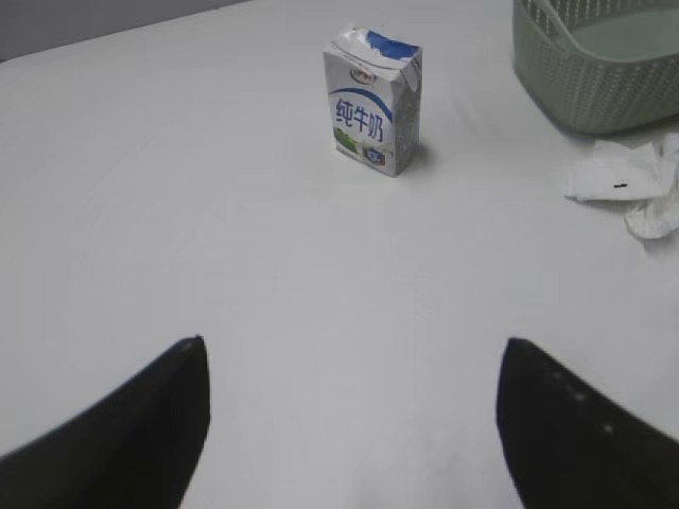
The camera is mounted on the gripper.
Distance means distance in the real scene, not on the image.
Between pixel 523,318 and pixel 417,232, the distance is 10.3 centimeters.
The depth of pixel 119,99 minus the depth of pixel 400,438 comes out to 19.9 centimeters.
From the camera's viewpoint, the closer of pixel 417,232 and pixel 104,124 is pixel 417,232.
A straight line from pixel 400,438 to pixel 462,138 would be 26.3 centimeters long.
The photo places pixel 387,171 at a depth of 44.4 centimeters.
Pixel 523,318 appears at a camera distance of 37.3 centimeters.
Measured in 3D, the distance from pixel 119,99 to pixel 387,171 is 29.4 centimeters.
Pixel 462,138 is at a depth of 46.8 centimeters.
